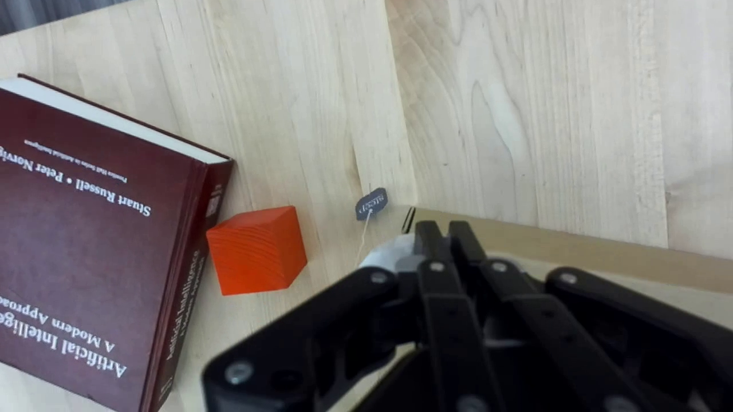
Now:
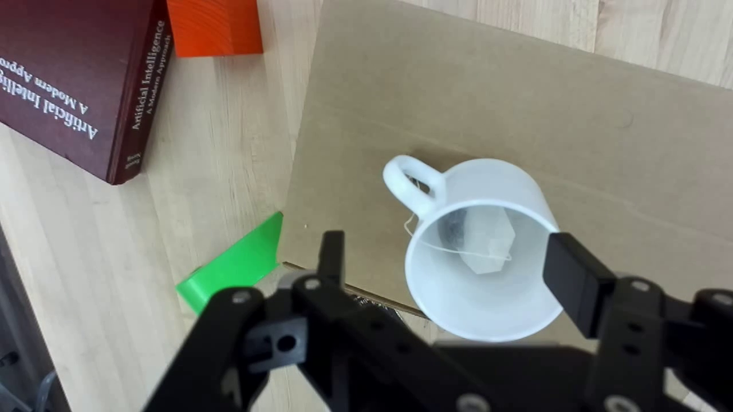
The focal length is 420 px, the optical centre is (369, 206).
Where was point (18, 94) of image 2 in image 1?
[32, 336]
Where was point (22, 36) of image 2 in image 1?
[37, 279]
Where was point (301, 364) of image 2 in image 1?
on the gripper
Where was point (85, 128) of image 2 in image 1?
[111, 366]
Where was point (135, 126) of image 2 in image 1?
[169, 356]
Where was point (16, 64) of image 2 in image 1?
[29, 306]
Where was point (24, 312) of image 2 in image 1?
out of view
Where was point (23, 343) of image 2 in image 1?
out of view
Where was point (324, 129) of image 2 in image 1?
hidden
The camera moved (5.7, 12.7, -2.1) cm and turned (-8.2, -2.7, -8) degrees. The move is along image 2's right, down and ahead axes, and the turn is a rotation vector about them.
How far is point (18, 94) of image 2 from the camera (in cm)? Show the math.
Same point in image 1: (32, 336)
Lens distortion: small
Without the rotation = (32, 336) rotated by (8.2, 2.7, 8) degrees = (61, 226)
Shift in y = 226 - 94 = 132 px
Pixels from centre = 226 - 206 = 20 px
Depth = (focal length * move down - pixels from centre * move ahead) / shift = (420 * 12.7 - 20 * (-2.1)) / 132 = (5334 - (-42)) / 132 = 5376 / 132 = 40.7 cm
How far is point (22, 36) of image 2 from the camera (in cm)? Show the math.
Same point in image 1: (37, 279)
Lens distortion: small
Without the rotation = (37, 279) rotated by (8.2, 2.7, 8) degrees = (68, 173)
Shift in y = 173 - 36 = 137 px
Pixels from centre = 173 - 206 = -33 px
Depth = (focal length * move down - pixels from centre * move ahead) / shift = (420 * 12.7 - (-33) * (-2.1)) / 137 = (5334 - 69.3) / 137 = 5264.7 / 137 = 38.4 cm
